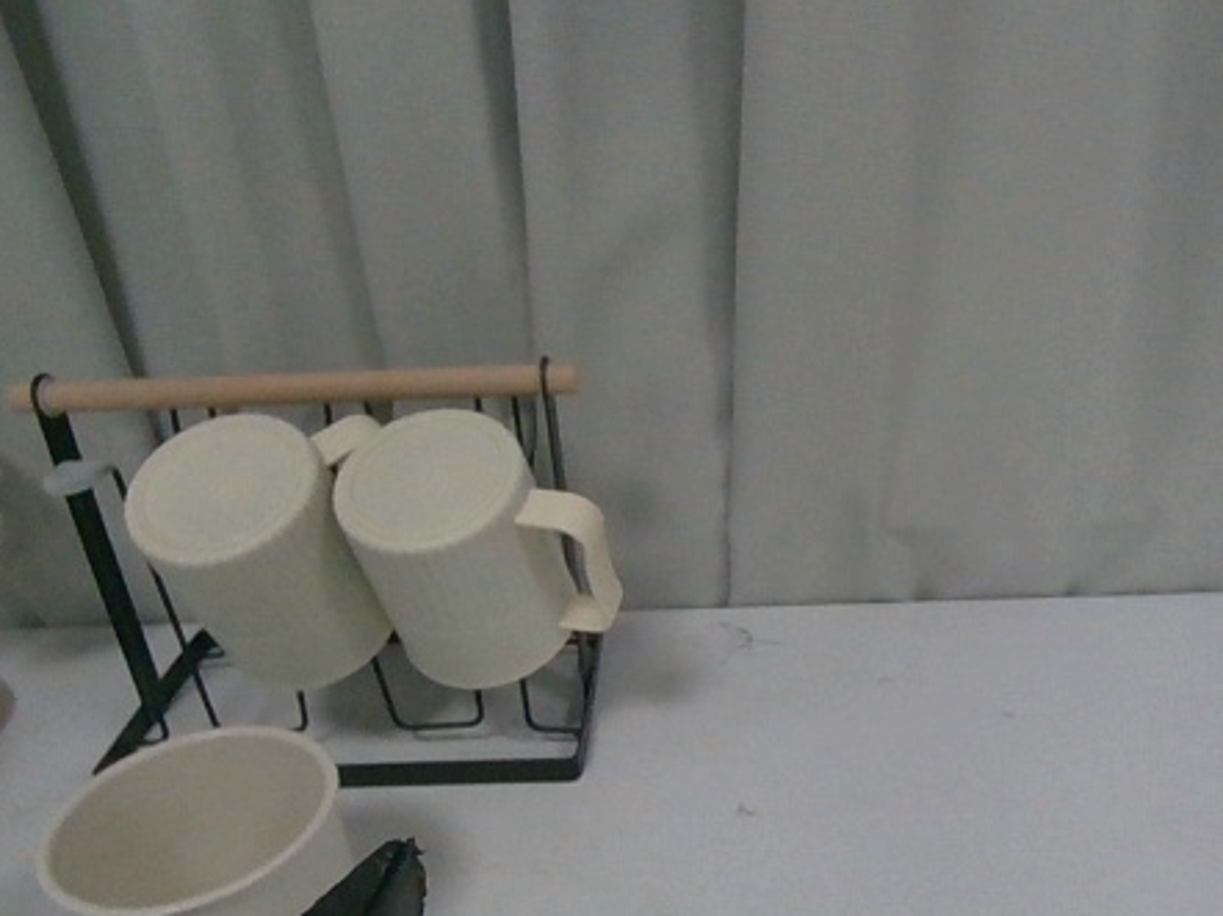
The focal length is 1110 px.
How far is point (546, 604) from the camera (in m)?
0.458
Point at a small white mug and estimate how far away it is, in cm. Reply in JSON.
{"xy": [228, 505], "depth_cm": 41.5}
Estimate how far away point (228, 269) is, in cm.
49.7
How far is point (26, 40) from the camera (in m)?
0.464
